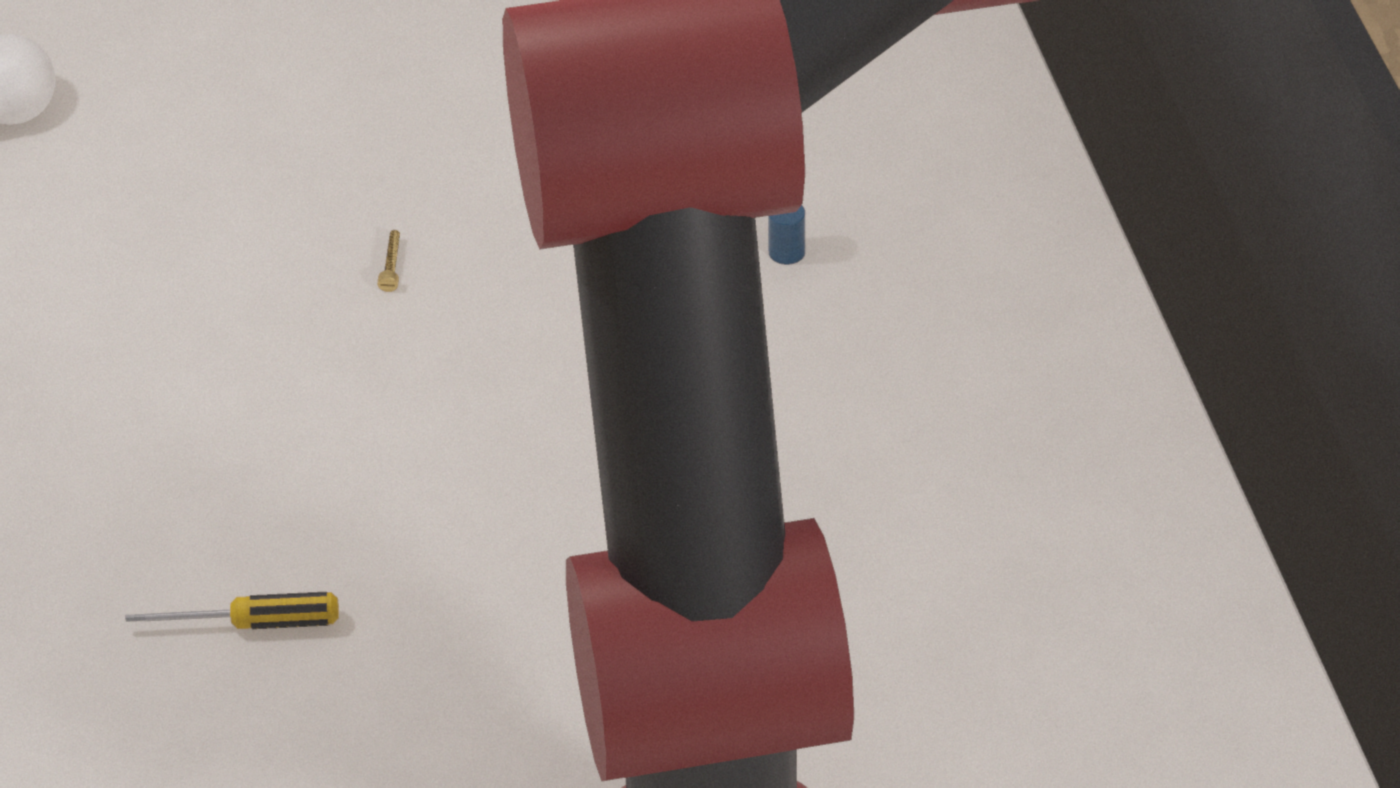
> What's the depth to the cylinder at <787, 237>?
~2.22 metres
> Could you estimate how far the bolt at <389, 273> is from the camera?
~2.22 metres
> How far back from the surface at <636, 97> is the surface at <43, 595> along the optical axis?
~0.42 metres
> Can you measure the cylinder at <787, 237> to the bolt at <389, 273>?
~0.22 metres
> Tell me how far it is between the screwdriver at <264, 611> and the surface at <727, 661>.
~0.37 metres
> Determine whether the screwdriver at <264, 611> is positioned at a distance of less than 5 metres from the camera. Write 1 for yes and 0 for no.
1
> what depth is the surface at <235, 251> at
~2.25 metres
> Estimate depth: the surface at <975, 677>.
~2.02 metres
